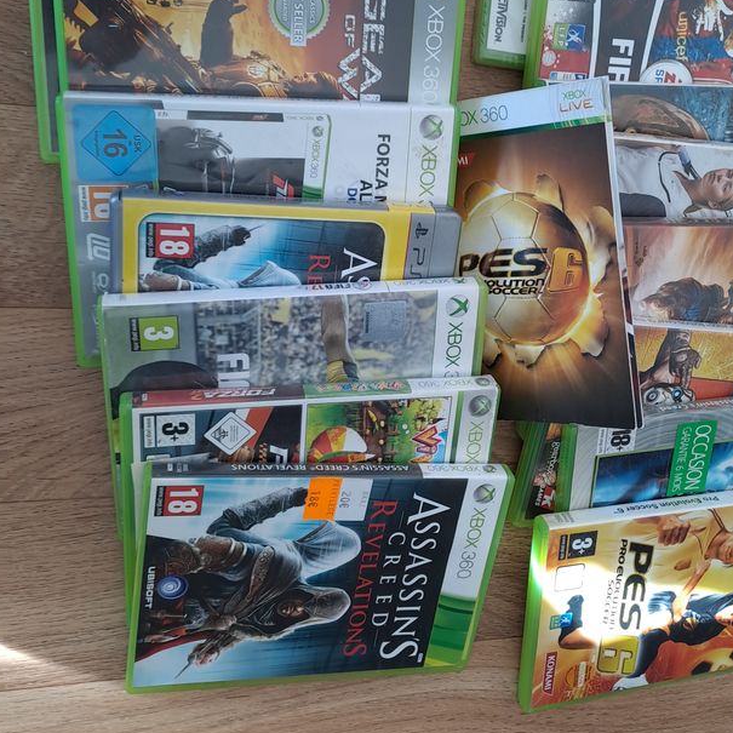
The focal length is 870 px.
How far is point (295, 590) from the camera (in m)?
0.46
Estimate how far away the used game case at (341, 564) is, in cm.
47.1
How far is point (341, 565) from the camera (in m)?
0.46
